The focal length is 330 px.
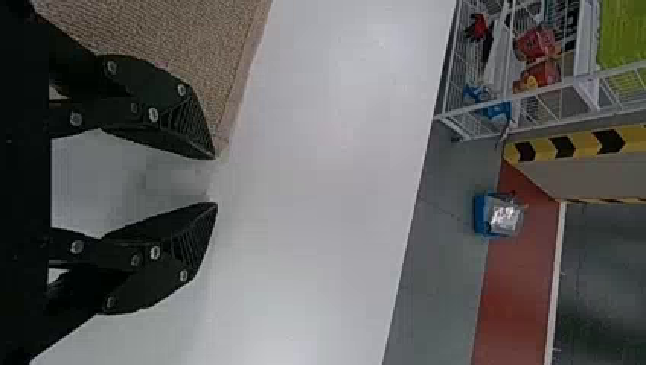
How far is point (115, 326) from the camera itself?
0.169 m

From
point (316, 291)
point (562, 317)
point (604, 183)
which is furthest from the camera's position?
point (562, 317)

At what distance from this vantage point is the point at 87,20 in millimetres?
171

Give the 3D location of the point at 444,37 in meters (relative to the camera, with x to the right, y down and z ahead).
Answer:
(0.123, -0.153, 0.348)

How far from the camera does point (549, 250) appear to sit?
7.368 ft

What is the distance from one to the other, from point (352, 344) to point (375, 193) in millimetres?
120

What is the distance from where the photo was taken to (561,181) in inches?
79.97

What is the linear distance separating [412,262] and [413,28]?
1273 millimetres

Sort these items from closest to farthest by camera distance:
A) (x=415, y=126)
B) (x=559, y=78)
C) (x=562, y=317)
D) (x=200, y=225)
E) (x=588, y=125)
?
(x=200, y=225)
(x=415, y=126)
(x=559, y=78)
(x=588, y=125)
(x=562, y=317)

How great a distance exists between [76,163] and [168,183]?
43 millimetres

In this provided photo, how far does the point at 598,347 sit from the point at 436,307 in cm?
215.9

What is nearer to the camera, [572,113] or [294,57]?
[294,57]

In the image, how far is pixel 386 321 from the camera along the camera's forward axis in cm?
27.5

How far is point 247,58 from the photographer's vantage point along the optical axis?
0.729ft

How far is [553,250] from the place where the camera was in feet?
7.505

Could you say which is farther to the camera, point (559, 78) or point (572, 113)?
point (572, 113)

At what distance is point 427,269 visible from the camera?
1508 mm

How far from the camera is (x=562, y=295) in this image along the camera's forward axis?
2333 mm

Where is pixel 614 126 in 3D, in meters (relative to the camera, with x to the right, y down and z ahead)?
(1.329, -0.252, 1.519)

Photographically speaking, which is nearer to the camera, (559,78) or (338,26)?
(338,26)

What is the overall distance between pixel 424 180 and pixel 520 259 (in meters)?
0.996

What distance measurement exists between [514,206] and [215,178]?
5.992 ft

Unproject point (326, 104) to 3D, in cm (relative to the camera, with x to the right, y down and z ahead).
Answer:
(-0.1, -6.0, 25.7)
